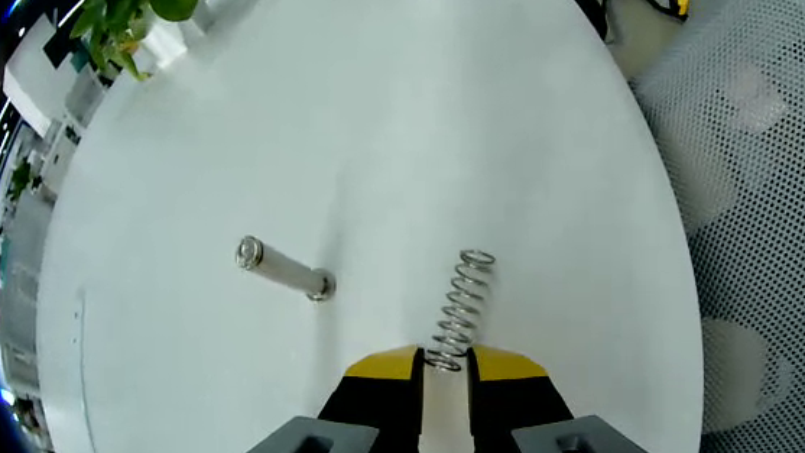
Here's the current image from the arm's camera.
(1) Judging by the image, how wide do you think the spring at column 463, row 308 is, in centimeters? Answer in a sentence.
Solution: Measured across, the spring at column 463, row 308 comes to 1.7 cm.
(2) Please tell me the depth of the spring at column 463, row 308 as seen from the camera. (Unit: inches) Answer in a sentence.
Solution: From where the picture was taken, the spring at column 463, row 308 is about 5.0 in away.
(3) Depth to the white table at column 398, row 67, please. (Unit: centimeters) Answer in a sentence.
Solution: Seen from the camera, the white table at column 398, row 67 lies at a depth of 19.7 cm.
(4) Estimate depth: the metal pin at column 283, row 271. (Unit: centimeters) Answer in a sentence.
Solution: The distance between the lens and the metal pin at column 283, row 271 is 10.3 cm.
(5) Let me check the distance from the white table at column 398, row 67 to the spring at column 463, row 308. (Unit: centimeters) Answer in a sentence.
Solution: The segment joining the white table at column 398, row 67 and the spring at column 463, row 308 has a length of 16.6 cm.
